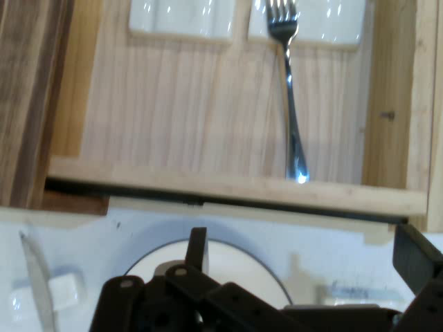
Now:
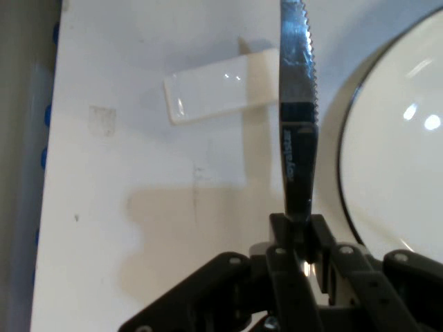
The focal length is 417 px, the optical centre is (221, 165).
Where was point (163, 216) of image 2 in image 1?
out of view
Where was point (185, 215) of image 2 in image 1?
out of view
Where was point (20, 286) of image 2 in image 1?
out of view
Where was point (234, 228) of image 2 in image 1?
out of view
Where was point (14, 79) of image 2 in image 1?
out of view
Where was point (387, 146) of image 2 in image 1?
out of view
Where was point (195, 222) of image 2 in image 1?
out of view
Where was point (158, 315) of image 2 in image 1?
on the gripper
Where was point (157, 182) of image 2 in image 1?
out of view
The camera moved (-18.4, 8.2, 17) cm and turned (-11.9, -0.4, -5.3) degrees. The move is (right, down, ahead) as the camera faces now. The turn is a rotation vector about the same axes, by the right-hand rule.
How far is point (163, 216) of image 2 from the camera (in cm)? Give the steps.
Match in image 1: out of view, so can't triangulate
Depth by eye ≈ 28.2 cm
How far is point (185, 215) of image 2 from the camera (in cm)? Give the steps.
Match in image 1: out of view, so can't triangulate
Depth by eye ≈ 28.0 cm
